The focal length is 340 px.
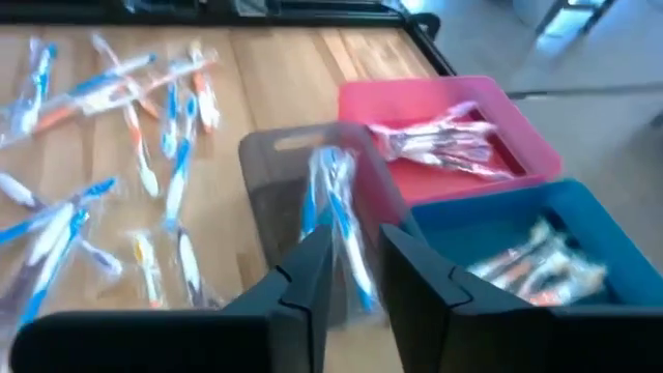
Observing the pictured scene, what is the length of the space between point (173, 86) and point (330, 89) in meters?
0.22

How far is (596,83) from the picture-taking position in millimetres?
2470

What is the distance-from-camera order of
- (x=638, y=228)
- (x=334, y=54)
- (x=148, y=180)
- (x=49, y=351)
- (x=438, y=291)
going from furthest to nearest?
(x=638, y=228) > (x=334, y=54) > (x=148, y=180) > (x=438, y=291) > (x=49, y=351)

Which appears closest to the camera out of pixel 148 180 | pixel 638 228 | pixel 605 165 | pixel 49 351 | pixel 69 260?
pixel 49 351

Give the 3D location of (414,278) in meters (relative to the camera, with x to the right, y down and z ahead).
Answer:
(0.019, 0.021, 0.074)

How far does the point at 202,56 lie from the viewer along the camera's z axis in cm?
50.1

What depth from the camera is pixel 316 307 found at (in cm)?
7.3

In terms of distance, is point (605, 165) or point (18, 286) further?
point (605, 165)

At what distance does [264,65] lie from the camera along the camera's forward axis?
523 mm

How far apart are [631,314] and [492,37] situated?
3058 millimetres

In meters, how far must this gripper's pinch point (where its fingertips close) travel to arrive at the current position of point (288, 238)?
0.26

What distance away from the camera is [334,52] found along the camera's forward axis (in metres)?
0.58

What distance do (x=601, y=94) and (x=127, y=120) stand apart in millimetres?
3008

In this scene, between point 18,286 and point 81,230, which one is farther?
point 81,230

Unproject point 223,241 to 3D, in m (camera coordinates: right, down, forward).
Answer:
(-0.109, 0.059, 0.343)

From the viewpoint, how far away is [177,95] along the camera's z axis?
441 mm

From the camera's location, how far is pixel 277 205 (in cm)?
37.8

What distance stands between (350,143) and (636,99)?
10.131 feet

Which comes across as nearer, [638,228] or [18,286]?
[18,286]

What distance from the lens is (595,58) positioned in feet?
8.87

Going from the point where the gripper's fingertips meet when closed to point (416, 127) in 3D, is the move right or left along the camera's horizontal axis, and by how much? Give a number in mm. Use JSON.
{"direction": "right", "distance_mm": 104}

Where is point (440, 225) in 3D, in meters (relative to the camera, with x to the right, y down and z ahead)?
(0.127, 0.048, 0.388)

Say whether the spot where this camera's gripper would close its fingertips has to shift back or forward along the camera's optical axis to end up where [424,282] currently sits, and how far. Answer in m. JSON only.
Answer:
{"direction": "back", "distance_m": 0.041}

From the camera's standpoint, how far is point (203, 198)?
0.37 metres

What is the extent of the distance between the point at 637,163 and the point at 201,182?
257.4cm

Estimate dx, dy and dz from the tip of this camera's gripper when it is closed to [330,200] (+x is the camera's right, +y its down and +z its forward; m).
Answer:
(-0.010, -0.002, 0.221)

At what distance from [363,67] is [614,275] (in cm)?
44.6
